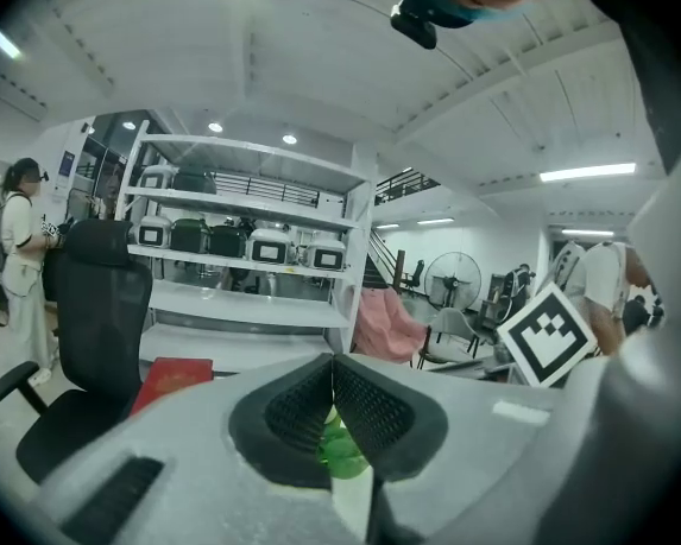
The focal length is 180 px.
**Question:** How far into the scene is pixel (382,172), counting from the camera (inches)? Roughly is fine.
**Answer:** 208 in

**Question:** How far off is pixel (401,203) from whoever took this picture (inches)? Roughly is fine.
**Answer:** 193 in

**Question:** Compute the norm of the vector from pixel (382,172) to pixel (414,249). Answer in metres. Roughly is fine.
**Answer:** 2.73 m

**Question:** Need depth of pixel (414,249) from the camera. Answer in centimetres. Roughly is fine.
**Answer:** 561 cm

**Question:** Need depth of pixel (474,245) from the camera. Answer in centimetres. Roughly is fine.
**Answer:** 389 cm

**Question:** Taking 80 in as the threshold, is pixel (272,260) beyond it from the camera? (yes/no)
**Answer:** no

